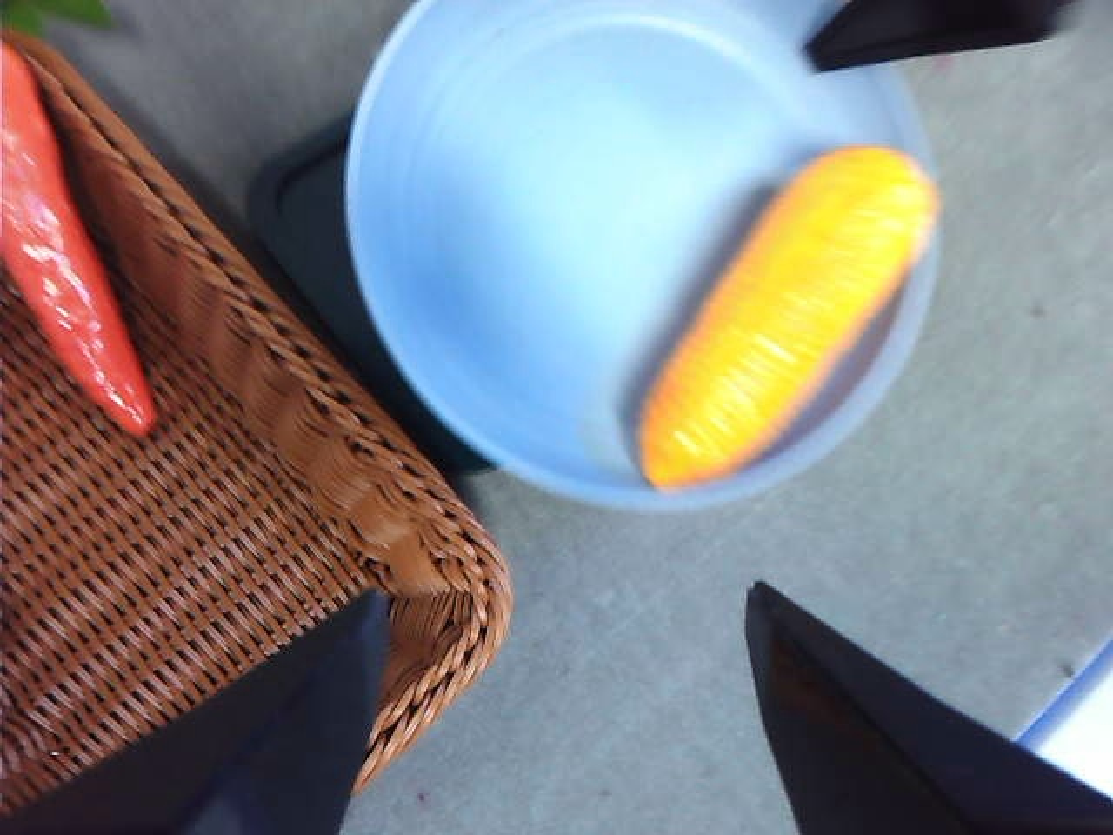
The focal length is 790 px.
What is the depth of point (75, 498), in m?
0.31
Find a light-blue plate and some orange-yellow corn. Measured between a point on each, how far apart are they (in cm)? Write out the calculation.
Light-blue plate: pixel (520, 225), depth ≈ 31.1 cm
Orange-yellow corn: pixel (783, 312), depth ≈ 27.7 cm
Gap in the image plane ≈ 10.2 cm
Depth gap = 31.1 − 27.7 = 3.4 cm
Total distance = √(gap in the image plane² + depth gap²) = √(10.2² + 3.4²) = 10.8 cm
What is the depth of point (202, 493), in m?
0.31
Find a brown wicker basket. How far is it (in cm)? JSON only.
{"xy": [211, 522], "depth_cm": 31.2}
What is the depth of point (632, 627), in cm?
33.4
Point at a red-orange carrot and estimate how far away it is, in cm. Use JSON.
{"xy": [72, 260], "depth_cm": 28.7}
